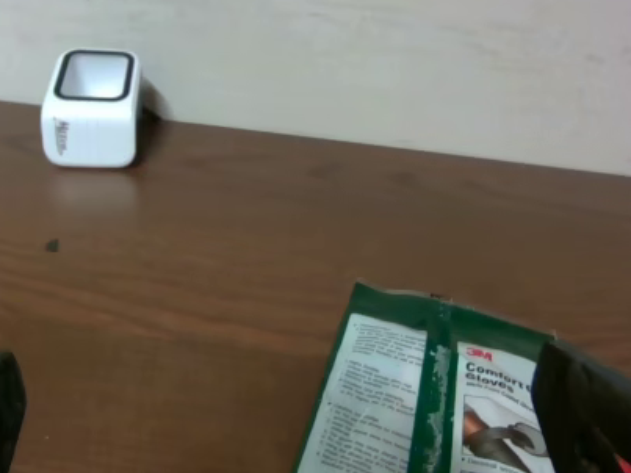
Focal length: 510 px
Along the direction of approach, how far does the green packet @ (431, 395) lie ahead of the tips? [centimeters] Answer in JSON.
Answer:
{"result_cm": 14.2}
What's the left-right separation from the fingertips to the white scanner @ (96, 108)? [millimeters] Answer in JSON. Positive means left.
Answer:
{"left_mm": 164}
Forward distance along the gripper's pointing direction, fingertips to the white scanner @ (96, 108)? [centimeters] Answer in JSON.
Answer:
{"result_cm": 39.3}
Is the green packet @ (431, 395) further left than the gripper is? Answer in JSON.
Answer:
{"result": false}
